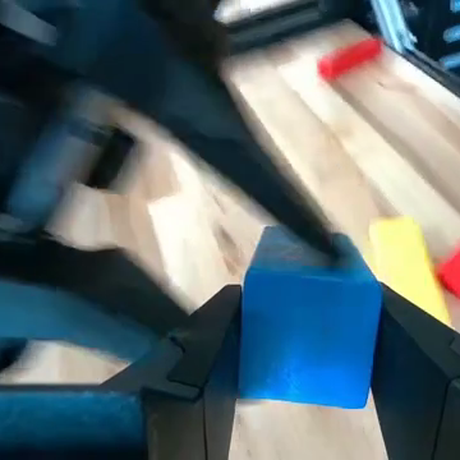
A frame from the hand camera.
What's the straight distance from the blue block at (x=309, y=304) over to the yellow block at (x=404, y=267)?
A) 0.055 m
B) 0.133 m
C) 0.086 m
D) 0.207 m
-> D) 0.207 m
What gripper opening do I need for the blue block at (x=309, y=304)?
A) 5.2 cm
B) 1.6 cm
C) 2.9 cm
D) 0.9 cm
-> C) 2.9 cm
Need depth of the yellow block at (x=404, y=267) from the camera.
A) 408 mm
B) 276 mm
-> B) 276 mm
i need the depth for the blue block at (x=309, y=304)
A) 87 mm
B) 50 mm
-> A) 87 mm
